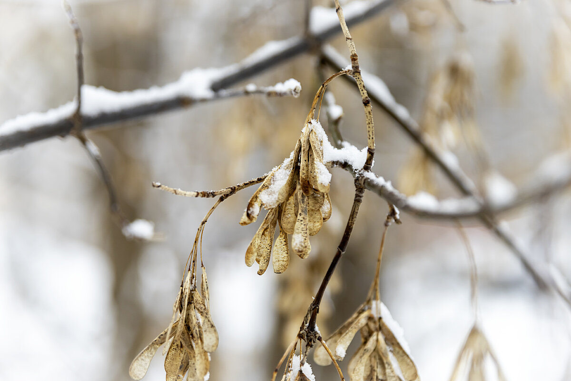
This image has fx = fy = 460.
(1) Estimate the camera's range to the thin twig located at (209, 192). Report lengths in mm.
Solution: Somewhere near 197 millimetres.
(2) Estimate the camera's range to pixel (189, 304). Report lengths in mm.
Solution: Somewhere near 199 millimetres.
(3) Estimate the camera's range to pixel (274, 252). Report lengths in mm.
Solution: Somewhere near 194 millimetres.
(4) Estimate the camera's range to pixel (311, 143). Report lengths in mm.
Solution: Somewhere near 189 millimetres.
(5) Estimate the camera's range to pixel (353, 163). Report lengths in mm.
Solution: Somewhere near 220 millimetres.
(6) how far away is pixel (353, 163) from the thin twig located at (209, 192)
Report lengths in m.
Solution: approx 0.071 metres
